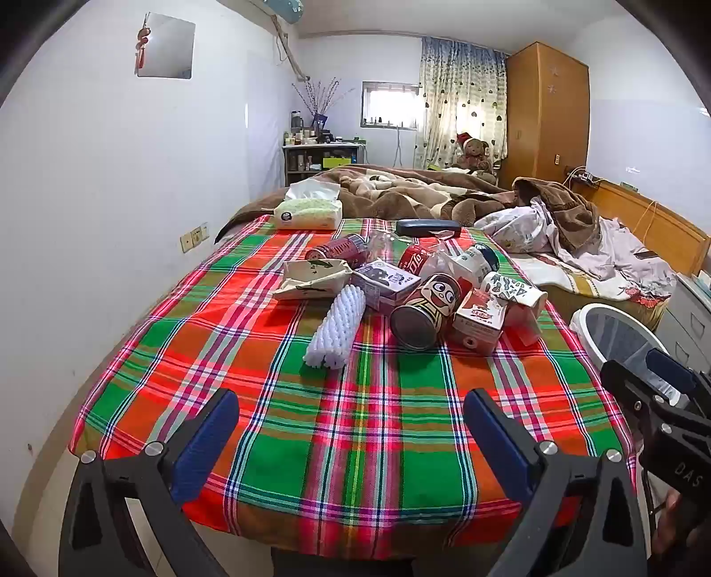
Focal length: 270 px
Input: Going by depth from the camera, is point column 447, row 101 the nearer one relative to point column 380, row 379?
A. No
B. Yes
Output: A.
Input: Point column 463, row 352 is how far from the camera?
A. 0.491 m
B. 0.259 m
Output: B.
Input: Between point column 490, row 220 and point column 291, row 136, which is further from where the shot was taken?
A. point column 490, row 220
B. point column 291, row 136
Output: B.
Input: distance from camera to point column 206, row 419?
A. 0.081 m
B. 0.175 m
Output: A.
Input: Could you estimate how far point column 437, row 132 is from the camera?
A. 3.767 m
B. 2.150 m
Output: B.
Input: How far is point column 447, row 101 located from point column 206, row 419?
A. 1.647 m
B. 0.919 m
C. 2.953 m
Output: C.
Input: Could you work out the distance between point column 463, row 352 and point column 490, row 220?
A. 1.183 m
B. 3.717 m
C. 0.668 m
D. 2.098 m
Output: C.
